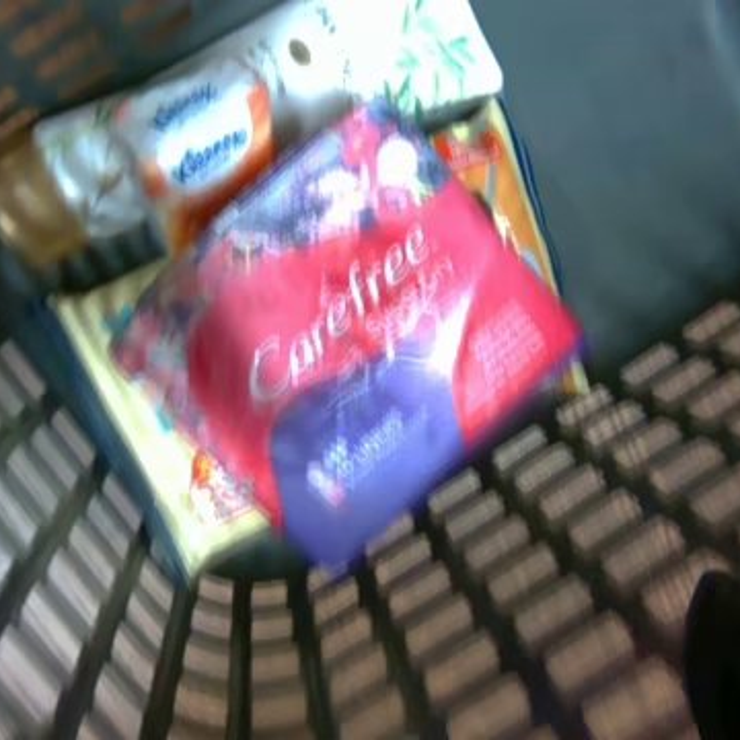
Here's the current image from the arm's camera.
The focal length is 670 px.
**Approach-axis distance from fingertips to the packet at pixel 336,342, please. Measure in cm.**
Roughly 13.2 centimetres.

